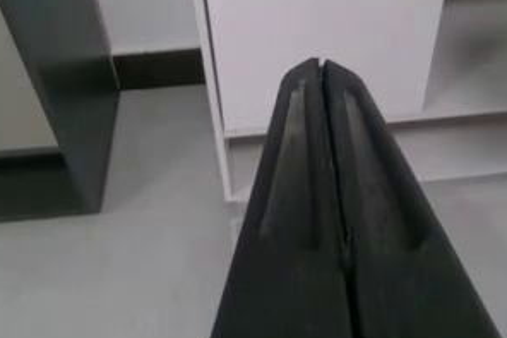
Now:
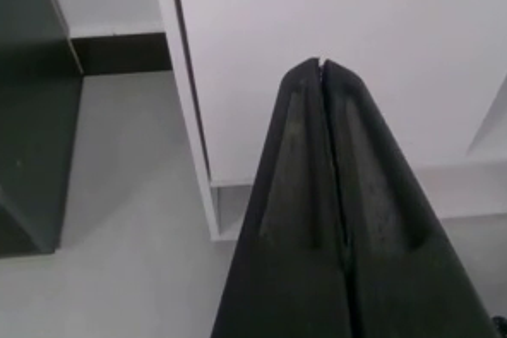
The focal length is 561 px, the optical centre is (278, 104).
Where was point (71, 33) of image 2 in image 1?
[112, 51]
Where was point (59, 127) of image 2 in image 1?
[102, 120]
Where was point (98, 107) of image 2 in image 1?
[131, 116]
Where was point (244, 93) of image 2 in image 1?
[246, 41]
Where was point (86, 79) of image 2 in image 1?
[122, 93]
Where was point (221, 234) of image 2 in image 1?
[234, 195]
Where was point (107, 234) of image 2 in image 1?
[139, 202]
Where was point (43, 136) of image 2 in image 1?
[91, 119]
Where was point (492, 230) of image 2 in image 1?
[461, 191]
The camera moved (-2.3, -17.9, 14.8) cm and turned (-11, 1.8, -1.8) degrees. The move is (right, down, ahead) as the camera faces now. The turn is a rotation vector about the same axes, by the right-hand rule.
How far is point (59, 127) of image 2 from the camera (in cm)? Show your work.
In image 1: (102, 120)
Lens distortion: small
Corrected for the turn = (102, 120) rotated by (11, -1.8, 1.8) degrees = (81, 5)
Parallax in y = 5 - 127 = -122 px
Pixels from centre = 5 - 104 = -99 px
Depth = (focal length × move down - pixels from centre × move ahead) / parallax = (561 × (-17.9) - (-99) × 14.8) / (-122) = (-10041.9 - (-1465.2)) / (-122) = -8576.7 / (-122) = 70.3 cm
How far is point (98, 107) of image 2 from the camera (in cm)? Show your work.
In image 1: (131, 116)
Lens distortion: small
Corrected for the turn = (131, 116) rotated by (11, -1.8, 1.8) degrees = (111, 2)
Parallax in y = 2 - 107 = -105 px
Pixels from centre = 2 - 104 = -102 px
Depth = (focal length × move down - pixels from centre × move ahead) / parallax = (561 × (-17.9) - (-102) × 14.8) / (-105) = (-10041.9 - (-1509.6)) / (-105) = -8532.3 / (-105) = 81.3 cm
